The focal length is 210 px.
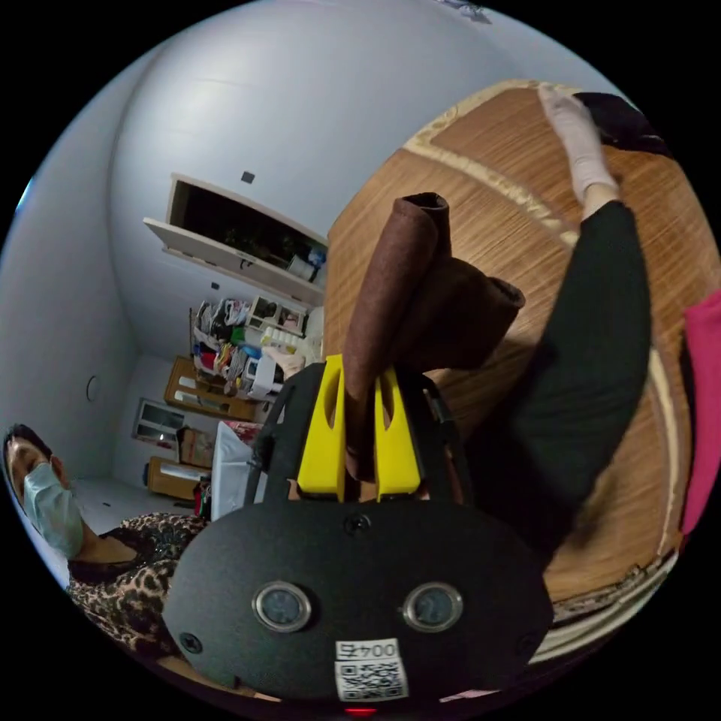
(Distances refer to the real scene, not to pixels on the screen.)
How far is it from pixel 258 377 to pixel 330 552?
3235 mm

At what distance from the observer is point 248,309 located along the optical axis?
2.855 metres

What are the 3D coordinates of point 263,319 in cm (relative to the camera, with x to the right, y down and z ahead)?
(-148.9, -69.9, 294.8)

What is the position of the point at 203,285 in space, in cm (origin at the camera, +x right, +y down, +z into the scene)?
(-253.8, -128.4, 264.1)

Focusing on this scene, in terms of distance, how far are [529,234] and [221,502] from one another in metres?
1.777

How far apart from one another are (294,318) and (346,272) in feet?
8.244

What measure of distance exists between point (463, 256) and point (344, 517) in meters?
0.558

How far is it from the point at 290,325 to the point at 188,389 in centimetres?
343.5

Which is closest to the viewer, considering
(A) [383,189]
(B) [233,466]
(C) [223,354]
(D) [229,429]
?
(A) [383,189]

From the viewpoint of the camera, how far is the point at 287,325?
3.146 meters

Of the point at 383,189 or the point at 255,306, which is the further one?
the point at 255,306

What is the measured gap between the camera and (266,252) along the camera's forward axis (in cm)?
342.5

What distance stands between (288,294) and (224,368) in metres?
1.524

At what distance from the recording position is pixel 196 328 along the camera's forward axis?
2.819 metres

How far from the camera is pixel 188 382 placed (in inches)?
160.26

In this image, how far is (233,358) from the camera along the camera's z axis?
2804 mm

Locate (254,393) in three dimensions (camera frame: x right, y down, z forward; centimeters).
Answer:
(-170.1, 43.7, 304.6)

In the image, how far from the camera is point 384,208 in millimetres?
857

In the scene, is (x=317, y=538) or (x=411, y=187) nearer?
(x=317, y=538)

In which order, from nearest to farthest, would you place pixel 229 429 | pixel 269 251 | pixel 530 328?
pixel 530 328, pixel 229 429, pixel 269 251

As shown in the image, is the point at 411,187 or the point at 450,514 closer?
the point at 450,514

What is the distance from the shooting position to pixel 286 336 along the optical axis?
122.57 inches

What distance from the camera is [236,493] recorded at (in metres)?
1.070
